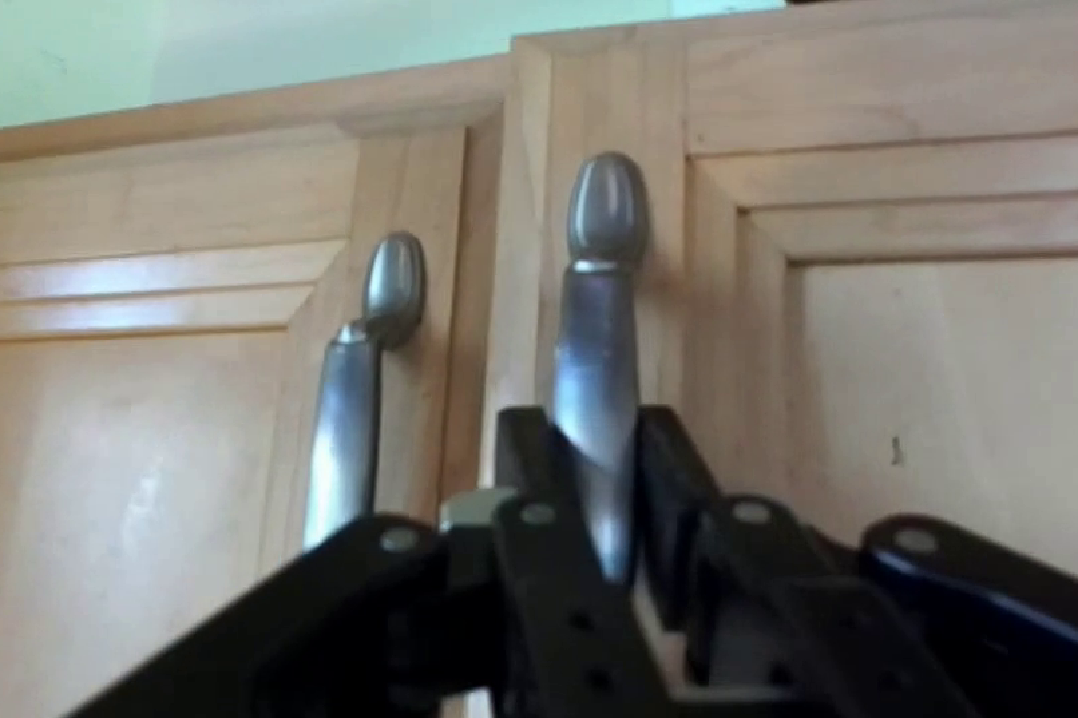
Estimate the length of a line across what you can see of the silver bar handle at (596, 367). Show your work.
Physical size ≈ 1.4 cm
Opposite edges: (554, 365), (637, 369)
Size in pixels = √((637 - 554)² + (369 - 365)²) = 83 px
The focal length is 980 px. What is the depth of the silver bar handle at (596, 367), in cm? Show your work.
Distance = focal length × physical size / size in pixels = 980 × 1.4 / 83 = 16.5 cm
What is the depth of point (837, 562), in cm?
12.6
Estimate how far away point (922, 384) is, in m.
0.194
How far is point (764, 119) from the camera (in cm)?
20.9
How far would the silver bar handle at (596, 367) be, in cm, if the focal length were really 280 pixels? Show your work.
Distance = focal length × physical size / size in pixels = 280 × 1.4 / 83 = 4.7 cm
